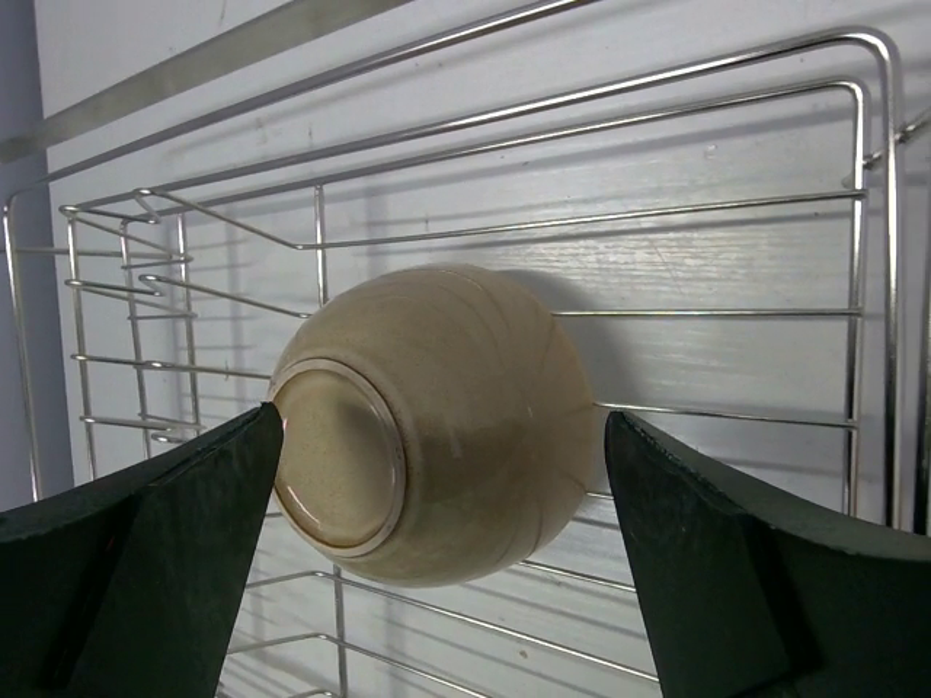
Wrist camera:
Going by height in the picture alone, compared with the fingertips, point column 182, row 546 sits lower.
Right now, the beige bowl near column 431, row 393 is 0.008m from the gripper tips.
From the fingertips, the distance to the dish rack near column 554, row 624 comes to 0.131m.
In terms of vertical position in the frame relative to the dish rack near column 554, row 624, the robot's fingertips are further up.
